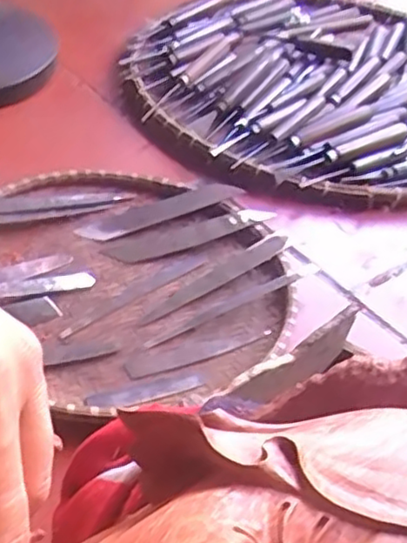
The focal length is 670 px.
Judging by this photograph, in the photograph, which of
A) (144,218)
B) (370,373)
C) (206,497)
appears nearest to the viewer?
(206,497)

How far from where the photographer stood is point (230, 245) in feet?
2.352

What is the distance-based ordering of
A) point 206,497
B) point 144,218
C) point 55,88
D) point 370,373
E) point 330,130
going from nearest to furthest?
point 206,497
point 370,373
point 144,218
point 330,130
point 55,88

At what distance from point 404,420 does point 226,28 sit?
83.6 cm

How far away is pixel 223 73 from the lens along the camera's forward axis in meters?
0.947

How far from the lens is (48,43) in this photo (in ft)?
2.946

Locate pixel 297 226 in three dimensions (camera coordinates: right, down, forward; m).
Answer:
(0.095, -0.043, 0.740)

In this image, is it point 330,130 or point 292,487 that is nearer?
point 292,487

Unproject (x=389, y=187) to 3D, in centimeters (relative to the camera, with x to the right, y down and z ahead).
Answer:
(19.7, -8.5, 79.3)

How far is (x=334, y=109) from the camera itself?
895 millimetres

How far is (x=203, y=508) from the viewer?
180mm

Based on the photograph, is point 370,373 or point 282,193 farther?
point 282,193

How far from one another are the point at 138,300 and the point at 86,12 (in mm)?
639

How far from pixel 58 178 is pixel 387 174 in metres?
0.367

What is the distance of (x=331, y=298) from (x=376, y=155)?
21.1cm

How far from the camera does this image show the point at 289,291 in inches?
25.78

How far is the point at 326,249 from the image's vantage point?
729 mm

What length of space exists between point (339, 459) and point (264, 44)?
0.872 meters

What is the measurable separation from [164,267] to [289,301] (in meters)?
0.123

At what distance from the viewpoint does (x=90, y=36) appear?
3.408ft

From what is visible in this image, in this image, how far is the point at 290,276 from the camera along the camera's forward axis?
677 mm

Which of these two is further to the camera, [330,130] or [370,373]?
[330,130]

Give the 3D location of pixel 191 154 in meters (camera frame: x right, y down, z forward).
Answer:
(-0.017, -0.133, 0.826)
